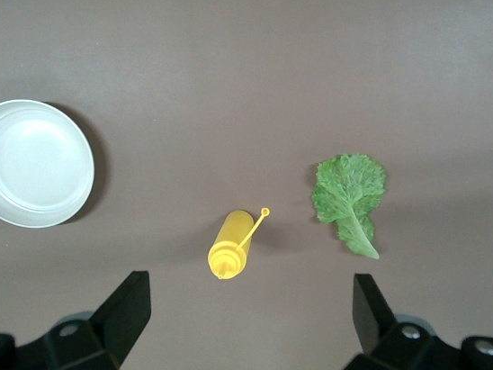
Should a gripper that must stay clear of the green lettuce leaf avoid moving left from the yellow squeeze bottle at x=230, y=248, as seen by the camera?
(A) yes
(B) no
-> (B) no
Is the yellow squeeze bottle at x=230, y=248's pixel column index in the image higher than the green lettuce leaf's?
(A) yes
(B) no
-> (B) no
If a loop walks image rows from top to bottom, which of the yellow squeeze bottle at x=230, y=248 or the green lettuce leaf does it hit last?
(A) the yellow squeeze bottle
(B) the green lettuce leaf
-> (A) the yellow squeeze bottle
